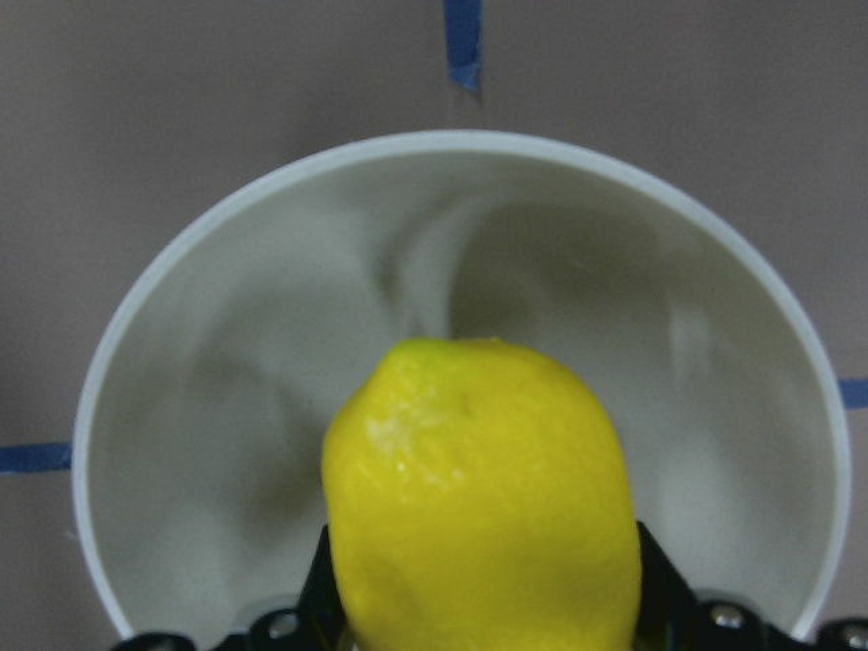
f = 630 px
Q1. How far ahead of the fingertips, along the approach axis, is the bowl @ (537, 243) in mm? Return JSON.
A1. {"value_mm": 11}

Q2. What move in the plane at right angles to the fingers makes the tool tip face the bowl head-on in mm? Return JSON. Count right and down as positive.
A2. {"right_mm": 14, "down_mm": -78}

Q3. Estimate the straight-line distance from the gripper tips to the lemon. (Unit: mm) Return JSON.
A3. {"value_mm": 50}

